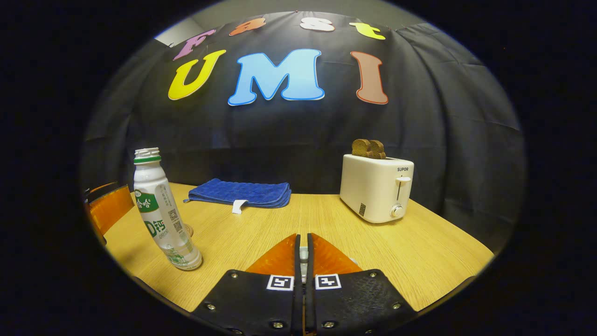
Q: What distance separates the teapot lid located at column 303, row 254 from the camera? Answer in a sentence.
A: From the viewpoint of this photo, the teapot lid located at column 303, row 254 is 97 millimeters away.
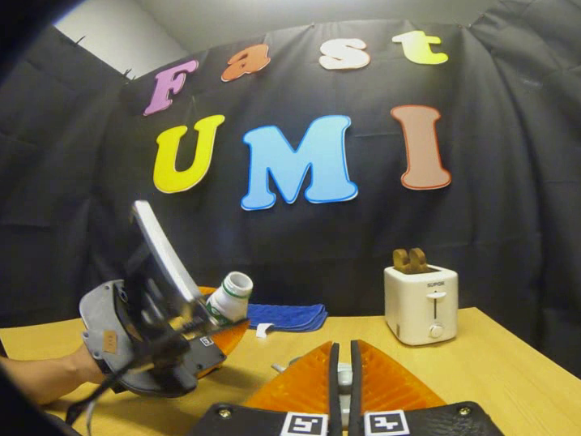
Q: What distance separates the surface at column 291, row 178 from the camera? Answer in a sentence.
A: From the viewpoint of this photo, the surface at column 291, row 178 is 768 millimeters away.
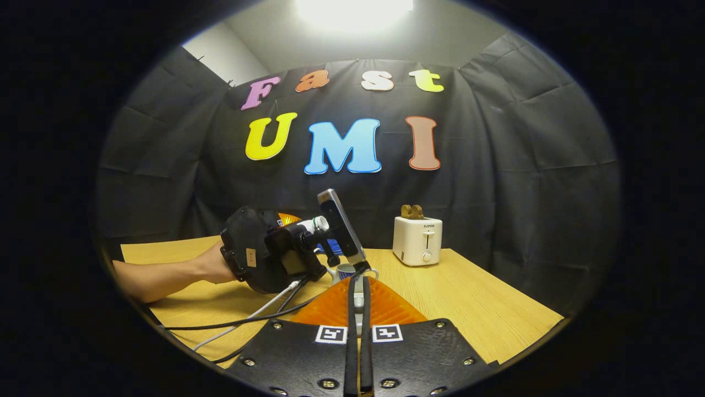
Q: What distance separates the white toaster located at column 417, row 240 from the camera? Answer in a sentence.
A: From the viewpoint of this photo, the white toaster located at column 417, row 240 is 496 millimeters away.
